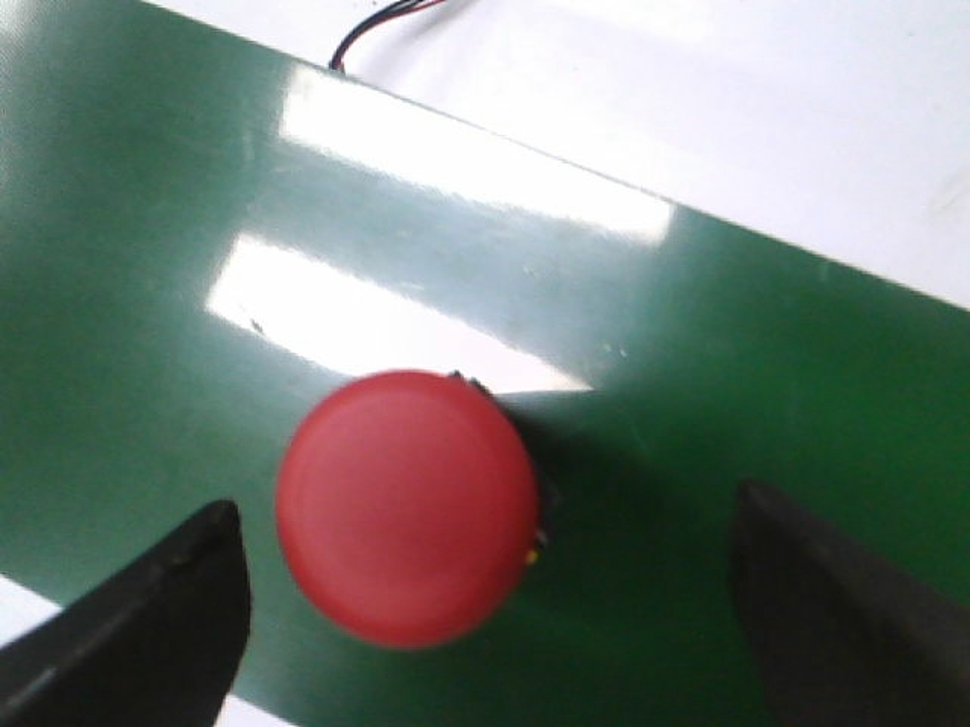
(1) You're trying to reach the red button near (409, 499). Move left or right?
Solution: Left.
